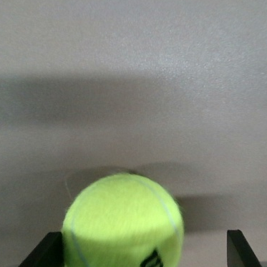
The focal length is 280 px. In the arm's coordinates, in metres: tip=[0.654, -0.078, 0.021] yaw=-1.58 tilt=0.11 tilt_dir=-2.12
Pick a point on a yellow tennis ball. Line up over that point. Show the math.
Yellow tennis ball: at (123, 238)
Spot straight below the gripper: (145, 237)
Error right in the picture ≈ -0.011 m
Error up in the picture ≈ 0.016 m
Picture right, in the arm's axes = (cos(yaw), sin(yaw)) = (cos(-1.58), sin(-1.58)) = (-0.009, -1.000)
Picture up, in the arm's axes = (-sin(yaw), cos(yaw)) = (1.000, -0.009)
Move = error right × picture right + error up × picture up = -0.011 × (-0.009, -1.000) + 0.016 × (1.000, -0.009) = (0.016, 0.011) m
New position = tip + move = (0.654, -0.078) + (0.016, 0.011) = (0.670, -0.067) m
Distance to move = √(0.016² + 0.011²) = 0.019 m
Lined up before moving (within 0.02 m)? 0.019 < 0.02, so yes
